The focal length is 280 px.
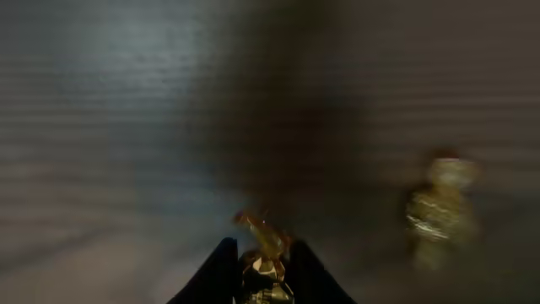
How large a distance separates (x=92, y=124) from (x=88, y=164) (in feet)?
0.05

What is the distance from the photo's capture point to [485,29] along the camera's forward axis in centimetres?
9.6

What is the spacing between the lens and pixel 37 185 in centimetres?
10.7

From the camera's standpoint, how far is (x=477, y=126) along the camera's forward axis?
0.11 m

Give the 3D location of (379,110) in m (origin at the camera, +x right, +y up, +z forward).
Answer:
(0.042, 0.017, 0.104)

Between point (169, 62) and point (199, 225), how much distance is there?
66 millimetres

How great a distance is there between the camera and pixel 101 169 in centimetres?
10.6

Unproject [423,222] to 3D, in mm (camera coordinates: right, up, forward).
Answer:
(68, -30, 121)

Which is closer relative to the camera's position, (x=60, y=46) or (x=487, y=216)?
(x=60, y=46)

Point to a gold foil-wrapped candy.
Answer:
(257,232)

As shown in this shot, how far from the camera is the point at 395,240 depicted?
0.402ft

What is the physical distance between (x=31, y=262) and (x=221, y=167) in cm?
9.4

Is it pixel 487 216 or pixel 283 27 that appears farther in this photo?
pixel 487 216

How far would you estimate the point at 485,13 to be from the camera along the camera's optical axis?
0.09m

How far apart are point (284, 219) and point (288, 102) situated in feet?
0.16

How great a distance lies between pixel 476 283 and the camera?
13.3 cm

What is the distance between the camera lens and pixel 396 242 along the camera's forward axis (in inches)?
4.84
